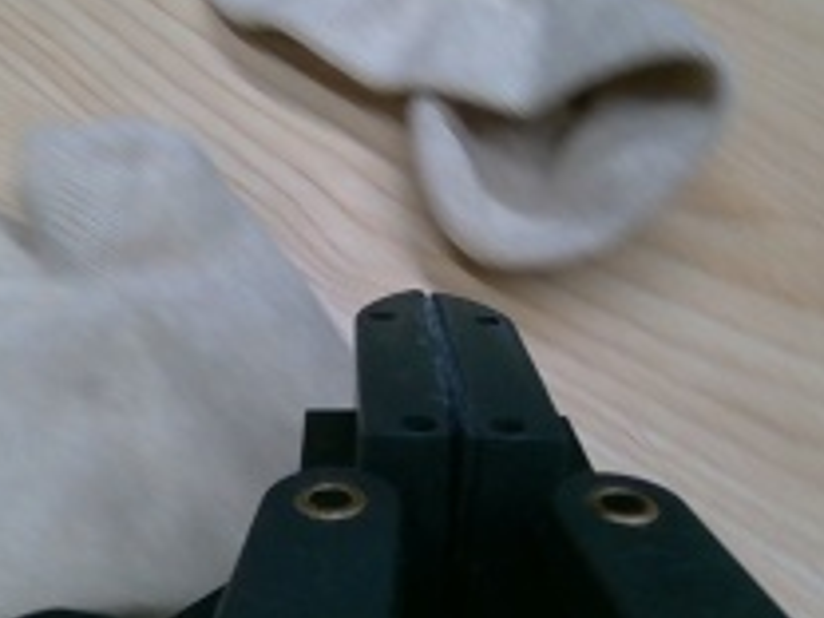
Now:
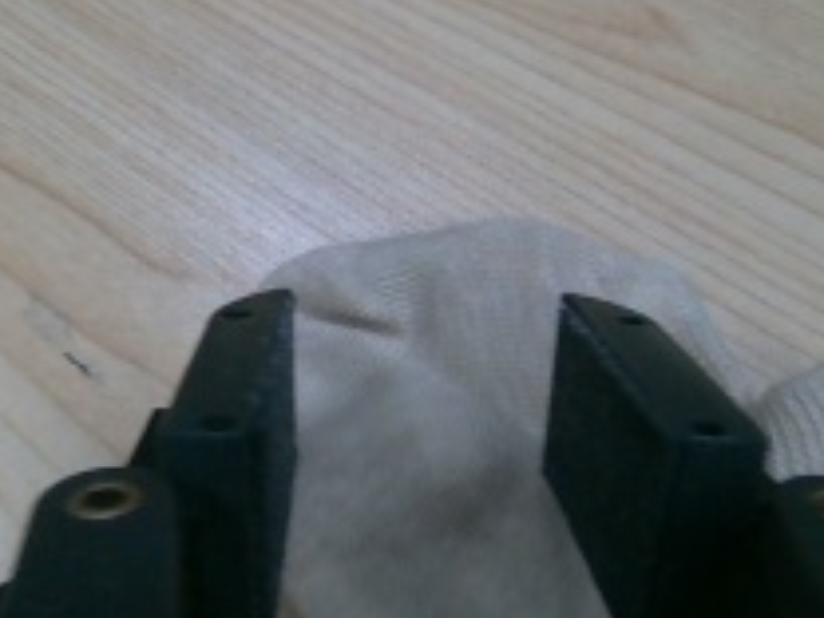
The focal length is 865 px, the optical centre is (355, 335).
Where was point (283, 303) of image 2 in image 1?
on the gripper
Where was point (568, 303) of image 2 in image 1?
on the gripper
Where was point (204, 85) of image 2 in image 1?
out of view
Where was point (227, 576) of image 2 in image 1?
on the gripper
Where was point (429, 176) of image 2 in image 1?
out of view
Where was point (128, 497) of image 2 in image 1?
on the gripper
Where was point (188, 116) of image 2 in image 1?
out of view
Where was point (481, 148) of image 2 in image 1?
out of view
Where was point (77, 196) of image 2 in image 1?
out of view
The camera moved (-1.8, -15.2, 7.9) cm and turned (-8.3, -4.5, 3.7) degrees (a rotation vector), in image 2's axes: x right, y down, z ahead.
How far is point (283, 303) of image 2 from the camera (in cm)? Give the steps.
In image 1: it moves with the camera, so can't triangulate
Depth: about 9.5 cm
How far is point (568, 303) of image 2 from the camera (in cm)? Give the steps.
In image 1: it moves with the camera, so can't triangulate
Depth: about 9.6 cm
